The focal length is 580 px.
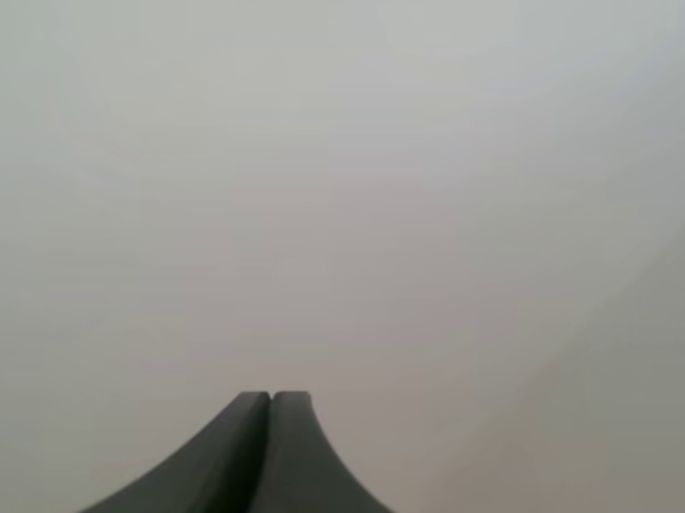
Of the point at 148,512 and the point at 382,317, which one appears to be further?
the point at 382,317

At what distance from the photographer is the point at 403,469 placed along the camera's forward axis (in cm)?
52.0

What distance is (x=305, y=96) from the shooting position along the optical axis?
1.634ft

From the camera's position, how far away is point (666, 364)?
0.529 metres

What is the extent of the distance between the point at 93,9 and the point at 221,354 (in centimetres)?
31.0

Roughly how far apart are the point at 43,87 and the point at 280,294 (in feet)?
0.868

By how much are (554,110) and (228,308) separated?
334 millimetres

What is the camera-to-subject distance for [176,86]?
49.2 centimetres

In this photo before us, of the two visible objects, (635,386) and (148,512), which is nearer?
(148,512)

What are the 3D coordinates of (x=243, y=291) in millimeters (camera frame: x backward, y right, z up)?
(-503, -87, -32)

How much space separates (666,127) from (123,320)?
0.511 m

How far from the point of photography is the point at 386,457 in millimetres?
519

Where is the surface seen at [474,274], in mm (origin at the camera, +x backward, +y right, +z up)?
(-514, 117, -16)

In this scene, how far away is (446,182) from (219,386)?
0.883 ft

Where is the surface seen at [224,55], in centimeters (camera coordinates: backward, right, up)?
(-49.3, -10.0, 16.9)

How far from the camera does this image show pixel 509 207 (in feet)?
1.683

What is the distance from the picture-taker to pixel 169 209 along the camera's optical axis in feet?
1.628

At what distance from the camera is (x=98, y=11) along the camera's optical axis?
0.486 meters

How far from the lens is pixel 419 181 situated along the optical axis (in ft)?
1.662

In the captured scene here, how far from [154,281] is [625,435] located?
0.454m
